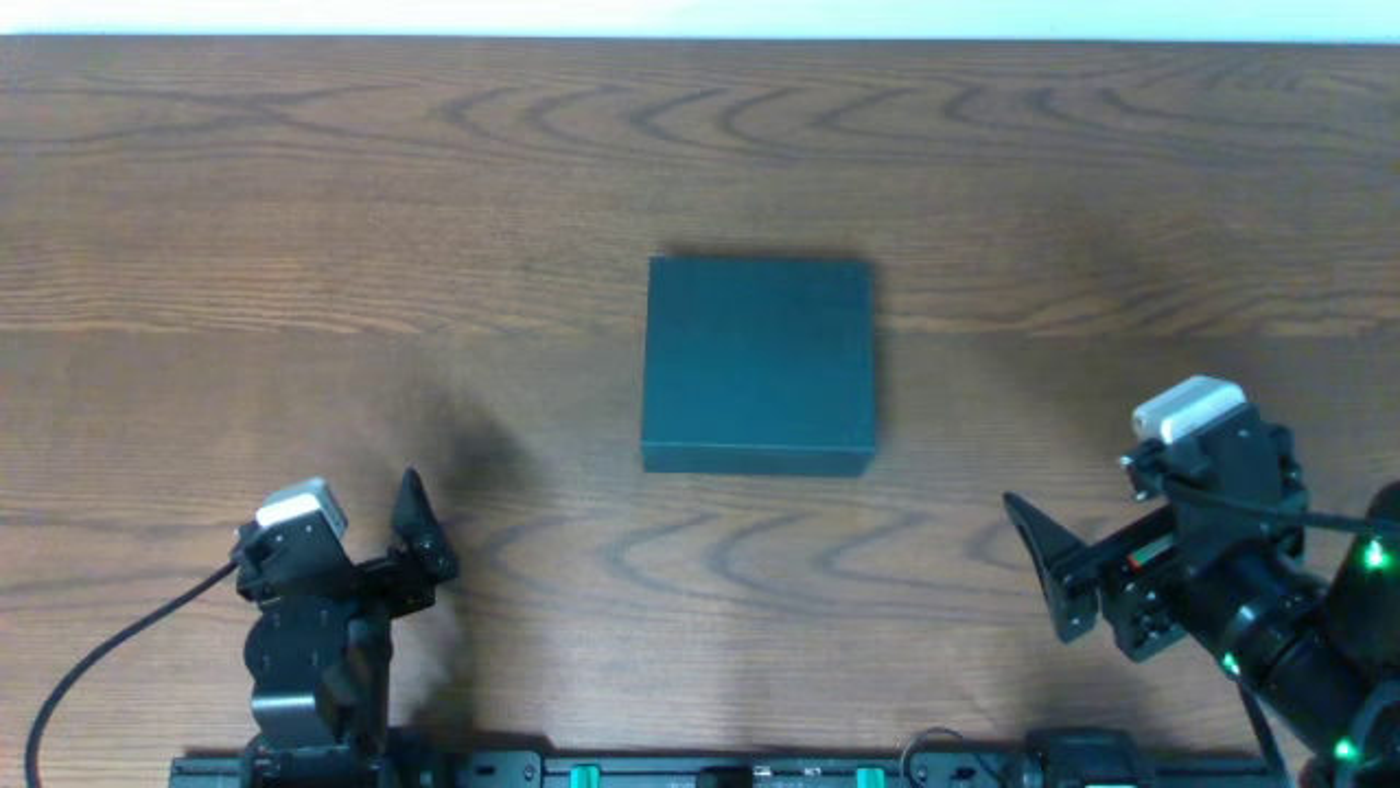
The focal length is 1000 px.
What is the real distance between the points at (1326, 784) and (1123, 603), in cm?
10.9
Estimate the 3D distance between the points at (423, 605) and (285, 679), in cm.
16.4
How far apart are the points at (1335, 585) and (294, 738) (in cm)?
52.0
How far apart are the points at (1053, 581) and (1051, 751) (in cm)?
27.5
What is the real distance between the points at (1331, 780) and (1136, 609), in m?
0.11
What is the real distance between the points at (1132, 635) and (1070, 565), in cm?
4.9
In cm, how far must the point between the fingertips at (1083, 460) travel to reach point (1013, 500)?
5.2
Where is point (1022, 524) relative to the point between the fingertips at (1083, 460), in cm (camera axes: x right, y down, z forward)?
-3.9, 3.3, -1.5
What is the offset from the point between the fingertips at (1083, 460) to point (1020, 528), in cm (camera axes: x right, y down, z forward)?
-4.0, 3.6, -1.5
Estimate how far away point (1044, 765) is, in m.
0.69
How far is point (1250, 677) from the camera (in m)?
0.43
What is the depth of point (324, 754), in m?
0.58
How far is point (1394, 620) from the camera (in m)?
0.36
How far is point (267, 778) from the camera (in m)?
0.59
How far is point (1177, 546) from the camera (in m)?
0.46
